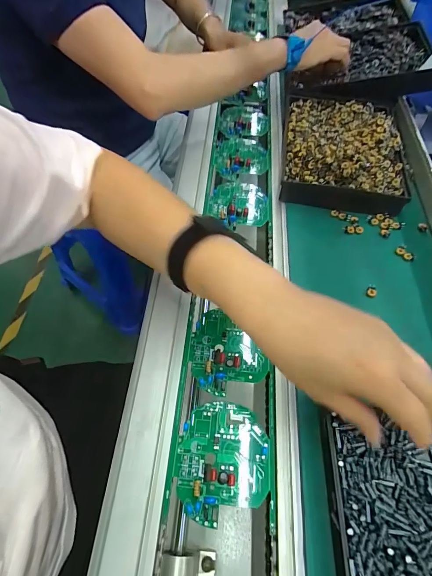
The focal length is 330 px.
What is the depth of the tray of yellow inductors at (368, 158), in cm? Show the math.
Endpoints: (284, 157), (402, 157)
Actual size: about 17.6 cm
Size in pixels = 402 - 284 = 118 px
Depth = focal length * actual size / size in pixels = 330 * 17.6 / 118 = 49.2 cm
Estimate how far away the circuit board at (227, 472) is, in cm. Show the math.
Endpoints: (214, 401), (214, 528)
Actual size: about 11.4 cm
Size in pixels = 528 - 401 = 127 px
Depth = focal length * actual size / size in pixels = 330 * 11.4 / 127 = 29.6 cm
